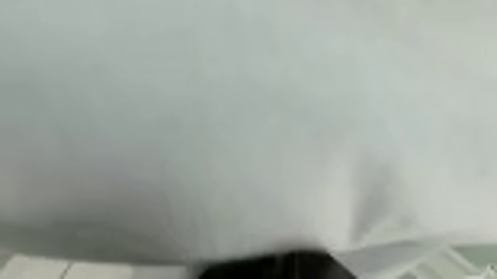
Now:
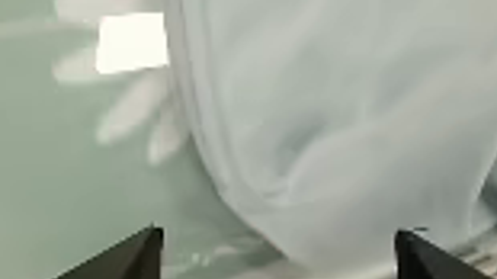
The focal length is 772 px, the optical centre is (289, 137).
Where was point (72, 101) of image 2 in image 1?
out of view
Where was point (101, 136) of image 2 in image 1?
out of view
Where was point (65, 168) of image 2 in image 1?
out of view
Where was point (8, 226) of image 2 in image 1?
out of view
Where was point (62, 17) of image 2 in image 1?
out of view
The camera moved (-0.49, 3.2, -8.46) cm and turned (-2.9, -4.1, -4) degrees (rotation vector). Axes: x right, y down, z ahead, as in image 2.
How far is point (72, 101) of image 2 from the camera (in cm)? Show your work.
Match in image 1: out of view, so can't triangulate
Estimated depth ≈ 22.6 cm
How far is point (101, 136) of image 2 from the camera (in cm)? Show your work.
Match in image 1: out of view, so can't triangulate
Estimated depth ≈ 24.0 cm
